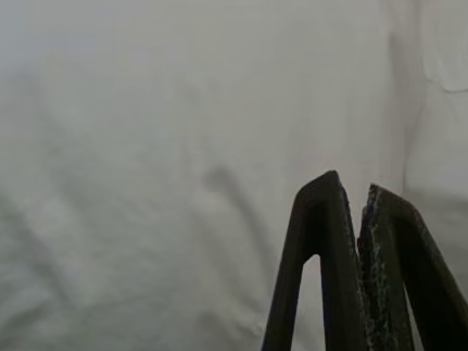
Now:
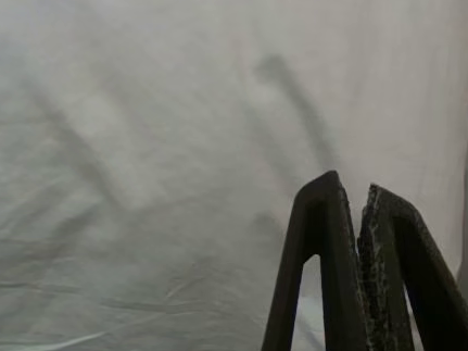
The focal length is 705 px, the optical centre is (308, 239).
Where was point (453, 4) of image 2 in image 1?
[384, 125]
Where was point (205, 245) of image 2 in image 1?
[151, 339]
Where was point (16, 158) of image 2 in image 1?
out of view
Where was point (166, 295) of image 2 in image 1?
out of view
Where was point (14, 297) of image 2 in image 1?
out of view
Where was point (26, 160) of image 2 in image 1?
out of view
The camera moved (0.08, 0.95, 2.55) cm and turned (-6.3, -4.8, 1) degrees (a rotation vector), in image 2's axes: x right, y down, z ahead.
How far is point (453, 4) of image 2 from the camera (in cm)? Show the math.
In image 1: (384, 125)
Lens distortion: small
Corrected for the turn = (384, 125) rotated by (6.3, 4.8, -1) degrees = (444, 40)
Shift in y = 40 - 4 = 36 px
Pixels from centre = 40 - 239 = -199 px
Depth = (focal length * move down - pixels from centre * move ahead) / shift = (705 * 0.95 - (-199) * 2.55) / 36 = (669.75 - (-507.45)) / 36 = 1177.2 / 36 = 32.7 cm
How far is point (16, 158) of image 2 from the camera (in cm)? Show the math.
In image 1: out of view, so can't triangulate
Depth by eye ≈ 31.6 cm
